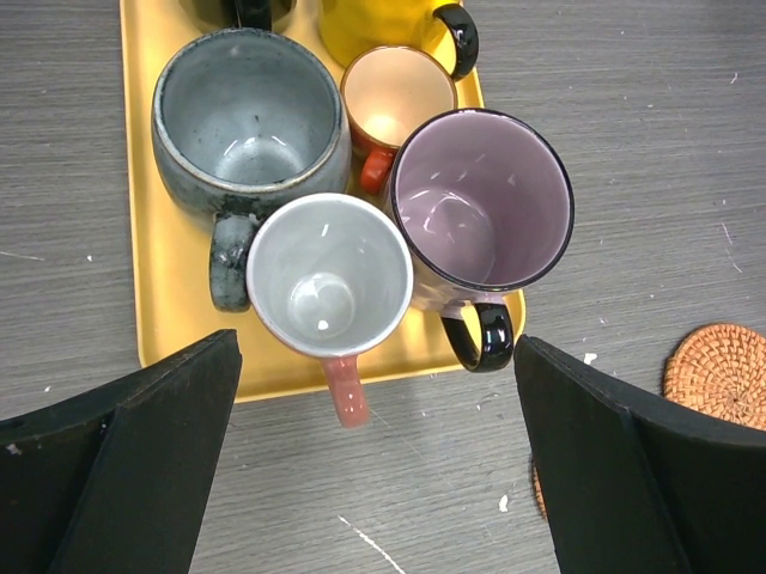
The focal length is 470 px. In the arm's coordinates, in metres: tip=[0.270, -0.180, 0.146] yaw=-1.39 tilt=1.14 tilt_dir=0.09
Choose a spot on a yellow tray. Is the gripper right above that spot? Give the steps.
Yellow tray: pixel (176, 313)
Going straight down, the gripper lands at: (357, 355)
Gap right in the picture ≈ -0.089 m
Gap up in the picture ≈ 0.030 m
Picture right, in the arm's axes = (cos(yaw), sin(yaw)) = (cos(-1.39), sin(-1.39)) = (0.180, -0.984)
Picture up, in the arm's axes = (-sin(yaw), cos(yaw)) = (0.984, 0.180)
Move = gap right * picture right + gap up * picture up = -0.089 * (0.180, -0.984) + 0.030 * (0.984, 0.180) = (0.013, 0.093) m
New position = tip + move = (0.270, -0.180) + (0.013, 0.093) = (0.283, -0.087) m
Length of the move = sqrt(0.013^2 + 0.093^2) = 0.094 m
Lined up (within 0.02 m)? 0.094 >= 0.02, so no
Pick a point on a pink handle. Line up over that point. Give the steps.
Pink handle: pixel (341, 373)
Going straight down, the gripper lands at: (357, 355)
Gap right in the picture ≈ -0.004 m
Gap up in the picture ≈ -0.006 m
Picture right, in the arm's axes = (cos(yaw), sin(yaw)) = (cos(-1.39), sin(-1.39)) = (0.180, -0.984)
Picture up, in the arm's axes = (-sin(yaw), cos(yaw)) = (0.984, 0.180)
Move = gap right * picture right + gap up * picture up = -0.004 * (0.180, -0.984) + (-0.006) * (0.984, 0.180) = (-0.007, 0.003) m
New position = tip + move = (0.270, -0.180) + (-0.007, 0.003) = (0.263, -0.177) m
Length of the move = sqrt((-0.007)^2 + 0.003^2) = 0.008 m
Already lined up (within 0.02 m)? 0.008 < 0.02, so yes
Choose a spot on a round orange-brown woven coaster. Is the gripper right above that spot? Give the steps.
Round orange-brown woven coaster: pixel (716, 370)
Going straight down, the gripper lands at: (357, 355)
Gap right in the picture ≈ 0.255 m
Gap up in the picture ≈ 0.007 m (measured in the arm's xy plane; from this camera angle, the point appears below the landing spot)
Picture right, in the arm's axes = (cos(yaw), sin(yaw)) = (cos(-1.39), sin(-1.39)) = (0.180, -0.984)
Picture up, in the arm's axes = (-sin(yaw), cos(yaw)) = (0.984, 0.180)
Move = gap right * picture right + gap up * picture up = 0.255 * (0.180, -0.984) + 0.007 * (0.984, 0.180) = (0.053, -0.250) m
New position = tip + move = (0.270, -0.180) + (0.053, -0.250) = (0.323, -0.430) m
Length of the move = sqrt(0.053^2 + (-0.250)^2) = 0.256 m
Lined up (within 0.02 m)? 0.256 >= 0.02, so no
